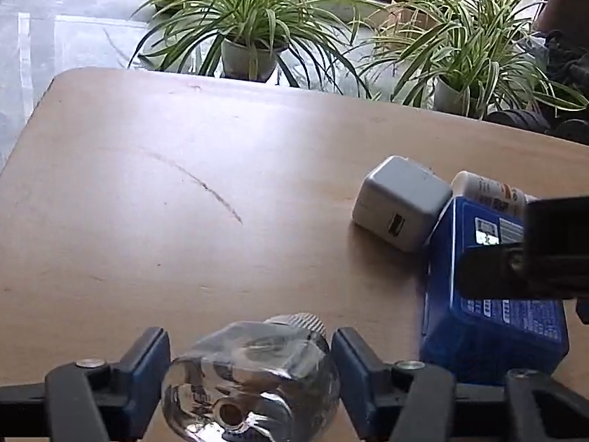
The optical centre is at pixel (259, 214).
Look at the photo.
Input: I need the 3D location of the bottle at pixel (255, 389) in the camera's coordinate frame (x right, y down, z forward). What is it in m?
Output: (0.001, 0.041, 0.124)
